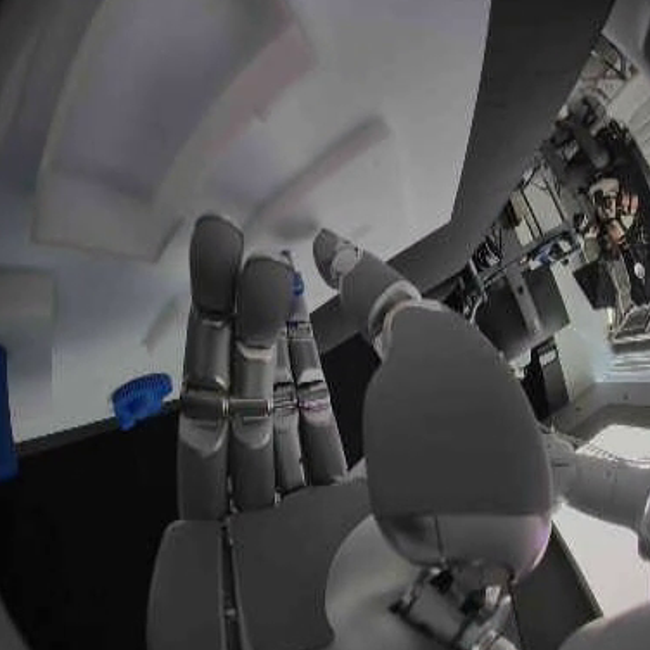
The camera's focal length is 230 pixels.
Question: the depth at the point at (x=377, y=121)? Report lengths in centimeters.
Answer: 7.8 cm

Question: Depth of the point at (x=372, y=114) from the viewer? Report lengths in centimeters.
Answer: 7.5 cm

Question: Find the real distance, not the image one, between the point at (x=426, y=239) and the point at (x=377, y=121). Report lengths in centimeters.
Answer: 18.6 cm

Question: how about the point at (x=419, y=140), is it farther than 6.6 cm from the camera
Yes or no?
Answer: yes

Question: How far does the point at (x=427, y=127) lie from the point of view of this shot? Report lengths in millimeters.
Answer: 87 mm

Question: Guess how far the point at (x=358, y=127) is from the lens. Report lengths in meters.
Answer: 0.078 m

